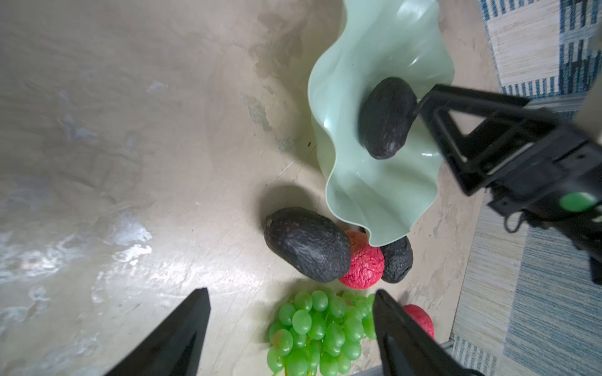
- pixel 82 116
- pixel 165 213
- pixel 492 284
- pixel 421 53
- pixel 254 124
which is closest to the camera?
pixel 82 116

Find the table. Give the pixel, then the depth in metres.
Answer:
[130,130], 0.131 metres

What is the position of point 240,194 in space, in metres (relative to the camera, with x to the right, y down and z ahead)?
(-0.041, 0.010, 0.178)

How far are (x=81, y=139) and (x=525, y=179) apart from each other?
286mm

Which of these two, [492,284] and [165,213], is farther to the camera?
[492,284]

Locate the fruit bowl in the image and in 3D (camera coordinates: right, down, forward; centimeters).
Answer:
[375, 201], at (10.0, 2.2, 24.8)

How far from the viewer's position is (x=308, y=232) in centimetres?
17.0

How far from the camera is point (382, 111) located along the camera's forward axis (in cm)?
22.3

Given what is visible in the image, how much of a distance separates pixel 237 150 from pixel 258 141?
0.02m

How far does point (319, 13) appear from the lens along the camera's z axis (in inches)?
8.08

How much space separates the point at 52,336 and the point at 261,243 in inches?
5.35

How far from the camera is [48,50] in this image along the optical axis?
0.354ft

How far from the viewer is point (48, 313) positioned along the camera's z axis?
4.65 inches

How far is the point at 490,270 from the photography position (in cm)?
61.7

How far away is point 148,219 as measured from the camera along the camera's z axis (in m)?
0.14

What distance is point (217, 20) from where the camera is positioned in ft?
0.50

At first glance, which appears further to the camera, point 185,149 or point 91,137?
point 185,149

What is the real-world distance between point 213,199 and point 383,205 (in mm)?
189

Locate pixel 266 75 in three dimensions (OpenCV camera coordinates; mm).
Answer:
(-20, -85, 180)
